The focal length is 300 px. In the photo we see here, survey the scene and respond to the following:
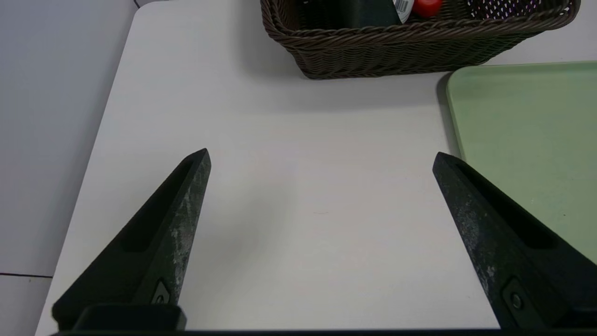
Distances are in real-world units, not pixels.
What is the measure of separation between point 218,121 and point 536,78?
38.9cm

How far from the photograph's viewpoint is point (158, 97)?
1.278 ft

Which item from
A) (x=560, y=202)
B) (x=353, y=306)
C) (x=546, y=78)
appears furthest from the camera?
(x=546, y=78)

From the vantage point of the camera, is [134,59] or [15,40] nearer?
[15,40]

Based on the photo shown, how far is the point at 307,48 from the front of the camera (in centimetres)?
28.5

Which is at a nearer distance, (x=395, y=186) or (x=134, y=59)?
(x=395, y=186)

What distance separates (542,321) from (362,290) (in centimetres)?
22.4

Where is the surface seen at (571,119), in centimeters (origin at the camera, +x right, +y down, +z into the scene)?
(30.7, -5.7, 33.3)

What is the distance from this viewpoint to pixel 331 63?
333 millimetres

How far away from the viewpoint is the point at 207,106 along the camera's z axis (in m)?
0.378

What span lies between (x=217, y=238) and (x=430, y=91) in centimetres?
30.1

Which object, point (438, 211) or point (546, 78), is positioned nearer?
point (438, 211)

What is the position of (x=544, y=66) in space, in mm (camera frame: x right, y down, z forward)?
(294, -124, 355)

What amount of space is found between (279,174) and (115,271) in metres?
0.266

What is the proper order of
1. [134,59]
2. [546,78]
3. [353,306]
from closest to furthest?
[353,306] < [546,78] < [134,59]

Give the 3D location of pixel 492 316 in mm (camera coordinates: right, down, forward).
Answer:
(171, 128, 261)

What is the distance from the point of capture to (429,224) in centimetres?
29.8

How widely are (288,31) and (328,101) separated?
10.9 cm

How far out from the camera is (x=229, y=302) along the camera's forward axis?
282mm

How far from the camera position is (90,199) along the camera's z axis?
1.103 feet

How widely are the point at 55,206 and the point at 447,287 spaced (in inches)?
16.15

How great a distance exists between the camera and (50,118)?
0.318 metres

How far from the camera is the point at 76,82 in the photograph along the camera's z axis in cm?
35.4
